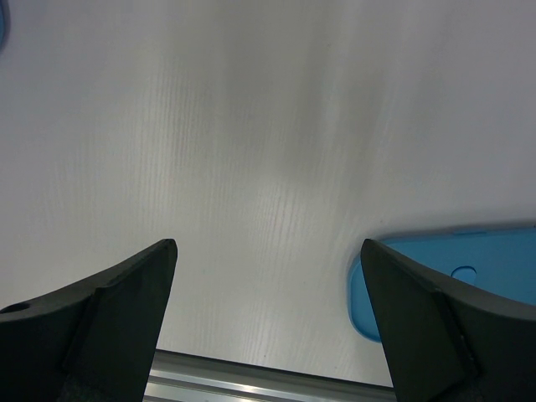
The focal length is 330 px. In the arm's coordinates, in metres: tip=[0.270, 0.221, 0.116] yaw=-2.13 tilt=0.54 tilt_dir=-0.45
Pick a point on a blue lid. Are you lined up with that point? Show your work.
Blue lid: at (496, 260)
Where the gripper would land: (277, 184)
Gap right in the image: about 0.174 m
Gap up in the image: about -0.059 m
Image right, in the arm's axes = (cos(yaw), sin(yaw)) = (cos(-2.13), sin(-2.13)) = (-0.531, -0.848)
Image up, in the arm's axes = (-sin(yaw), cos(yaw)) = (0.848, -0.531)
Move = gap right * image right + gap up * image up = 0.174 * (-0.531, -0.848) + (-0.059) * (0.848, -0.531) = (-0.142, -0.116) m
Goal = tip + move = (0.270, 0.221) + (-0.142, -0.116) = (0.128, 0.105) m
Distance to move = sqrt((-0.142)^2 + (-0.116)^2) = 0.183 m
Lined up (within 0.02 m)? 0.183 >= 0.02, so no
